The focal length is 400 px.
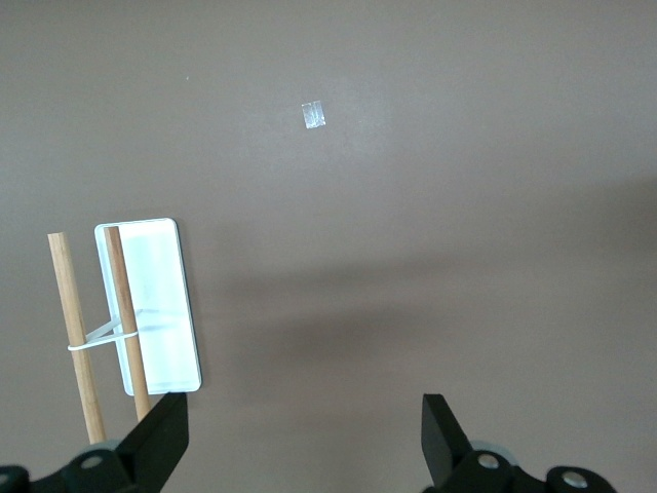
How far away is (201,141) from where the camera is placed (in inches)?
19.67

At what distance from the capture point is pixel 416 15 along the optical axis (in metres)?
0.471

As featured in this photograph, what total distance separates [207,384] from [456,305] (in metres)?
0.360

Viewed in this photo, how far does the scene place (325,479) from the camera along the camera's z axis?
0.580 m

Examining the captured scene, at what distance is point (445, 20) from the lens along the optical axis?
47.2 centimetres

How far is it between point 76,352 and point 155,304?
14.2cm

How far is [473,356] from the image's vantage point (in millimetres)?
545

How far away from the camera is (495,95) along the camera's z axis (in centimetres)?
48.6

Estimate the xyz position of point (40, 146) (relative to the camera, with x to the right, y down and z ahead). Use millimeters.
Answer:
(-371, -133, 503)

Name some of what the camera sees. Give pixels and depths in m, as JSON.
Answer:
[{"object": "white tray", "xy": [149, 309], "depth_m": 0.533}]

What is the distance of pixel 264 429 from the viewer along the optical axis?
0.567 meters

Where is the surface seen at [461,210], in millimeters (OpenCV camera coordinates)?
(167, -53, 511)

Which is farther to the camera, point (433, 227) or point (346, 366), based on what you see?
point (346, 366)

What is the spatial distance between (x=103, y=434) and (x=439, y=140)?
20.38 inches

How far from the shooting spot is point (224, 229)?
519 millimetres

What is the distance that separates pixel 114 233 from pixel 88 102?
0.195 metres

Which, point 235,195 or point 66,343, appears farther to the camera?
point 66,343

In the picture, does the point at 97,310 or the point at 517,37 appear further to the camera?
the point at 97,310
